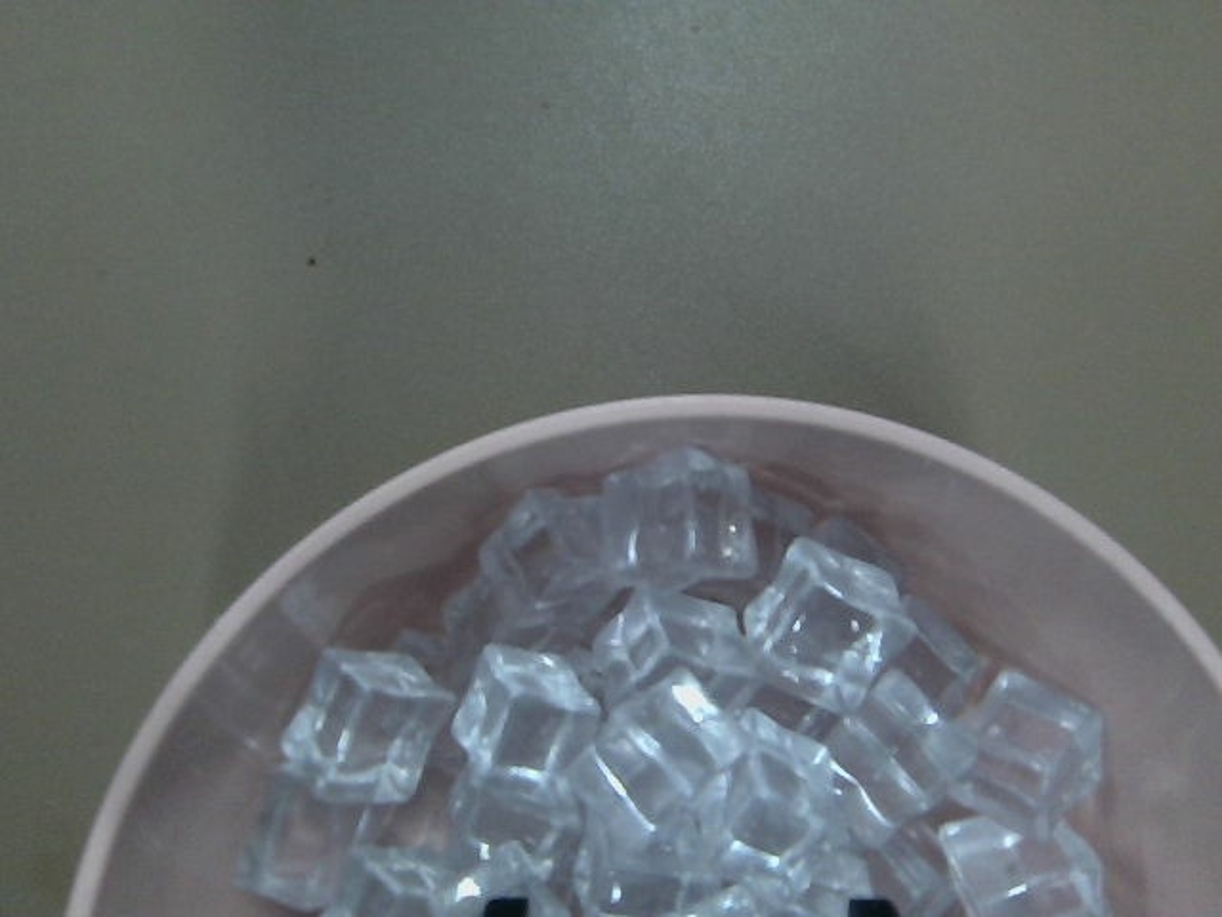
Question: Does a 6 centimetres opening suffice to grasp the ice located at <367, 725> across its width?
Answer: yes

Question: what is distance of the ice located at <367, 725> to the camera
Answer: 174 millimetres

